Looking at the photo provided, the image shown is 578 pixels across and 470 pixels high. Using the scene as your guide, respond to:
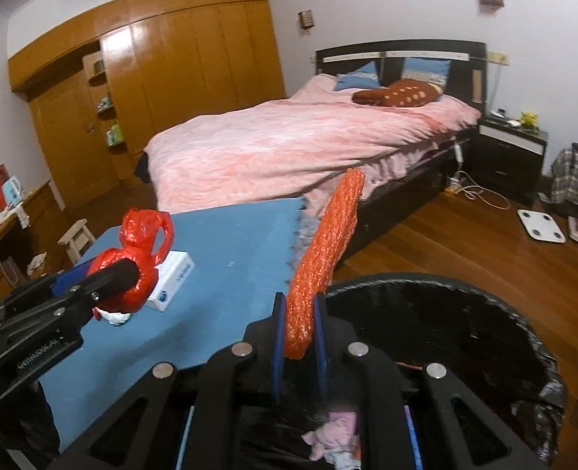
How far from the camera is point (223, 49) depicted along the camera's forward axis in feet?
8.29

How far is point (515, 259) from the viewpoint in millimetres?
811

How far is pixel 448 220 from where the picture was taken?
1131 millimetres

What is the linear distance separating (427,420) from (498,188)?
5.811ft

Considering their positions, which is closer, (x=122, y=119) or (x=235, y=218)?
(x=235, y=218)

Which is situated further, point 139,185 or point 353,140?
point 139,185

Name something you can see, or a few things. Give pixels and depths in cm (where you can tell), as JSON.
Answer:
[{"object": "orange foam net", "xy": [322, 266]}, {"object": "black-lined trash bin", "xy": [506, 323], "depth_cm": 19.3}]

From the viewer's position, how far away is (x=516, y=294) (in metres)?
0.68

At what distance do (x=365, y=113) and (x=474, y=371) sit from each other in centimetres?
115.9

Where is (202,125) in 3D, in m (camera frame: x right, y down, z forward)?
(-0.598, -0.750, 1.573)

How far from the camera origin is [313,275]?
0.13 metres

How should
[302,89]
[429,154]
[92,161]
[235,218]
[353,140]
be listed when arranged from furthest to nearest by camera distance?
[92,161]
[302,89]
[429,154]
[353,140]
[235,218]

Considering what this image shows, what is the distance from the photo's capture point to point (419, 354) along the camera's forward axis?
282 millimetres

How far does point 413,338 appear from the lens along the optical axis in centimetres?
28.4

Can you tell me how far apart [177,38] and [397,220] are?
10.167 ft

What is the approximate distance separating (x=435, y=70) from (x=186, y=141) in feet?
5.67

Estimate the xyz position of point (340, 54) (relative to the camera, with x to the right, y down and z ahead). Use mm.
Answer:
(507, -1859, 2114)

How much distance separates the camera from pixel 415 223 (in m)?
1.16
